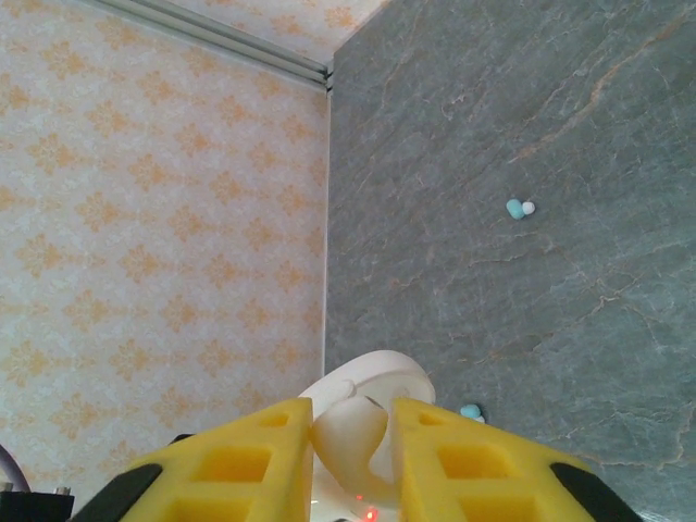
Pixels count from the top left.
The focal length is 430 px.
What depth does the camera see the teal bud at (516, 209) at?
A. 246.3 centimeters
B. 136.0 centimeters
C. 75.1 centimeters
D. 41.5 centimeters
D.
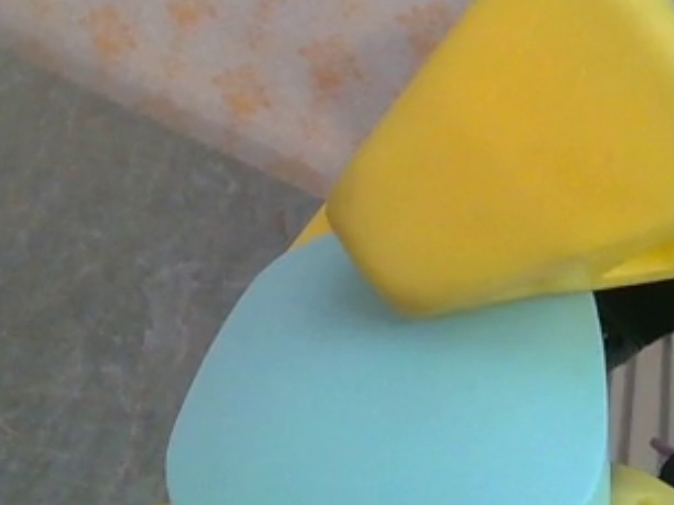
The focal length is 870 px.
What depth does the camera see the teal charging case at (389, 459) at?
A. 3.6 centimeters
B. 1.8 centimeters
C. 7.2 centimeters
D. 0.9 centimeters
C.
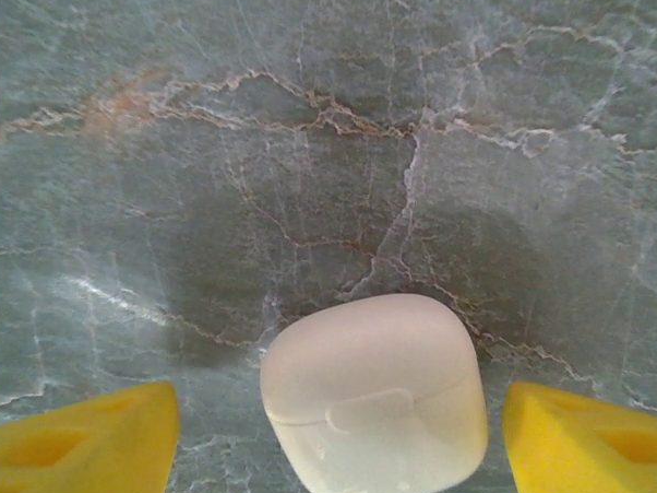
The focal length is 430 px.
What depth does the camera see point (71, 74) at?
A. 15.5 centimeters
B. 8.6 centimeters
B.
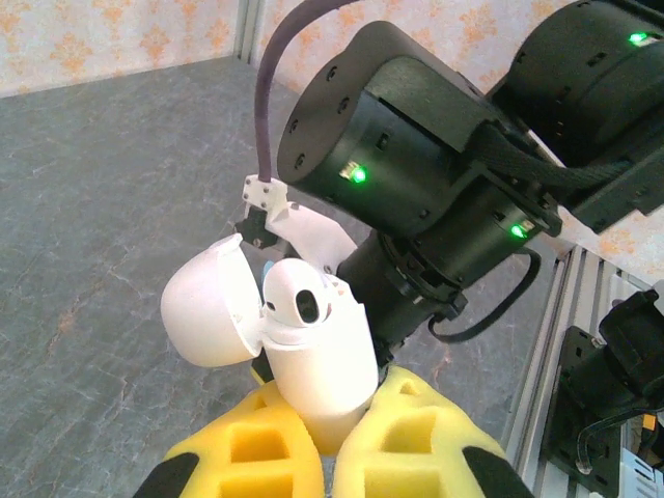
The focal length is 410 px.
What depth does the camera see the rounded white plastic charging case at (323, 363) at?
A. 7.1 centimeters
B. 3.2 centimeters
A.
